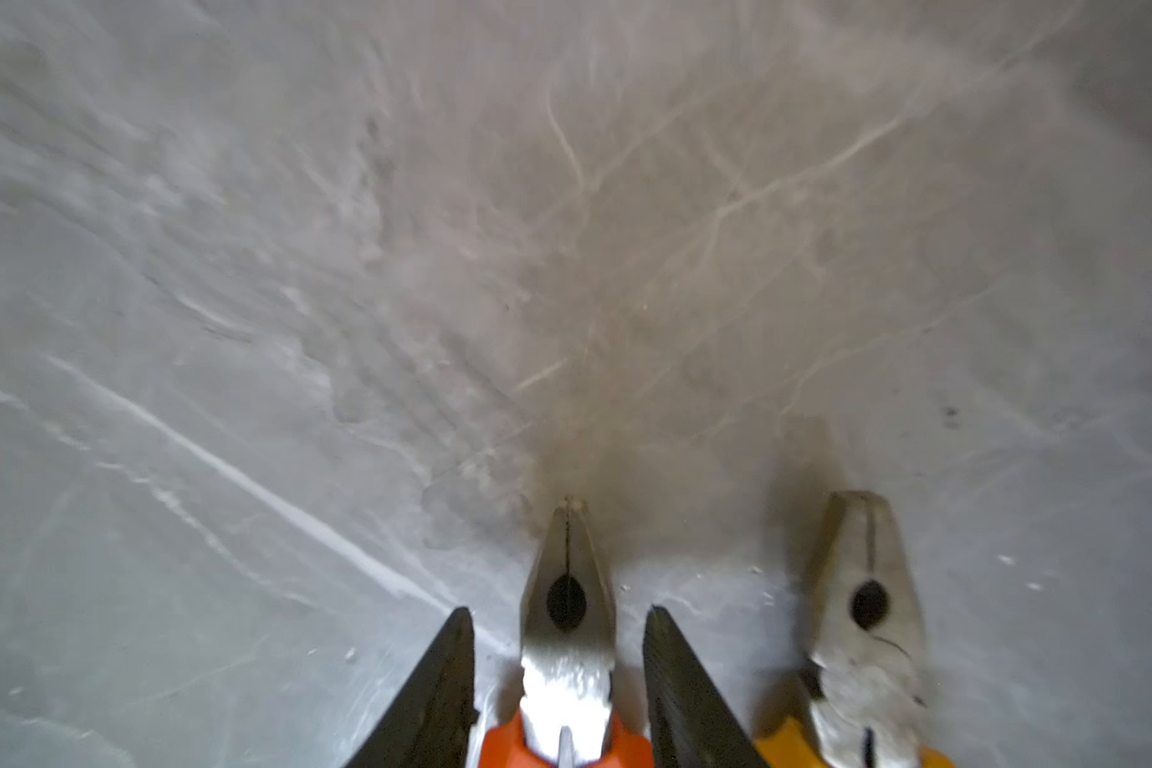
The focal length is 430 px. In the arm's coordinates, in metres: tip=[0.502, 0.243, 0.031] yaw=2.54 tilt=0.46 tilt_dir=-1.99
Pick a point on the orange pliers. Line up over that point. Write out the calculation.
Orange pliers: pixel (566, 664)
Going straight down, the gripper lands at: (554, 623)
Gap right in the picture ≈ 0.003 m
Gap up in the picture ≈ -0.009 m
Picture right, in the arm's axes = (cos(yaw), sin(yaw)) = (cos(2.54), sin(2.54)) = (-0.824, 0.566)
Picture up, in the arm's axes = (-sin(yaw), cos(yaw)) = (-0.566, -0.824)
Move = gap right · picture right + gap up · picture up = 0.003 · (-0.824, 0.566) + (-0.009) · (-0.566, -0.824) = (0.003, 0.009) m
Goal = tip + move = (0.502, 0.243) + (0.003, 0.009) = (0.505, 0.252) m
Length of the move = √(0.003² + 0.009²) = 0.009 m
Lined up to begin with (within 0.02 m)? 0.009 < 0.02, so yes
